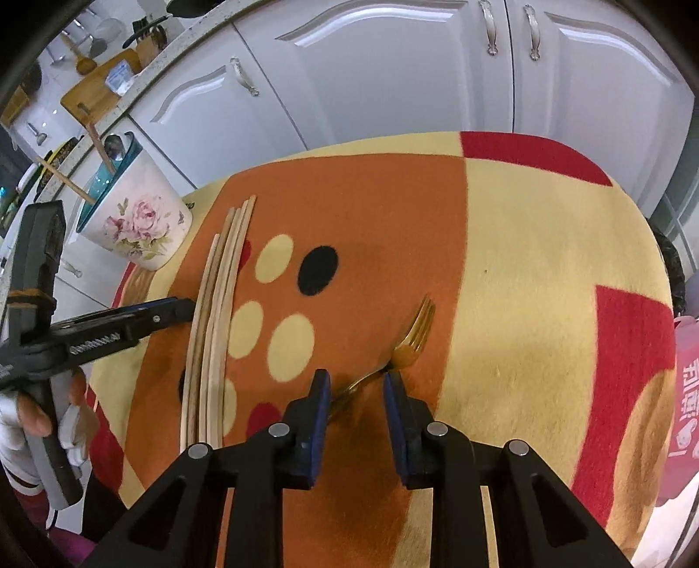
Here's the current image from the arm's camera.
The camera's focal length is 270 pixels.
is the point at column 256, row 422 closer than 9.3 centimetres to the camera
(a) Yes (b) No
b
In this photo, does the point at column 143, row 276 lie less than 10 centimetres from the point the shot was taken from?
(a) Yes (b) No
b
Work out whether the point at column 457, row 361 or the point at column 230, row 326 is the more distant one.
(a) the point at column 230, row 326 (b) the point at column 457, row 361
a
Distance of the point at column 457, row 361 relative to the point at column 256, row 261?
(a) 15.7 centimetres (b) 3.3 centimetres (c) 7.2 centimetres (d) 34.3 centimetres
a
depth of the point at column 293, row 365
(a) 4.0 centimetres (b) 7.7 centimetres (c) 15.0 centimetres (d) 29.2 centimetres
c
